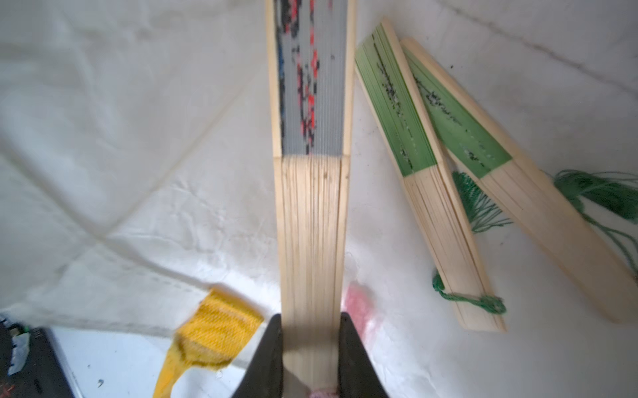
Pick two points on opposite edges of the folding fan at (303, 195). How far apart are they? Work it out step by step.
Real size ≈ 2.2 cm
Opposite edges: (275, 195), (347, 195)
Apparent size = 347 - 275 = 72 px
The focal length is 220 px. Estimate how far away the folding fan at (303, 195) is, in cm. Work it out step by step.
Depth = focal length · real size / apparent size = 220 · 2.2 / 72 = 6.7 cm
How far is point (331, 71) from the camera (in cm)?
6.0
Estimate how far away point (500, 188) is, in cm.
14.1
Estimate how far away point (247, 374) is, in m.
0.06
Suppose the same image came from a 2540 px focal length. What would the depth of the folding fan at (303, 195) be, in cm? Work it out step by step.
Depth = focal length · real size / apparent size = 2540 · 2.2 / 72 = 77.6 cm
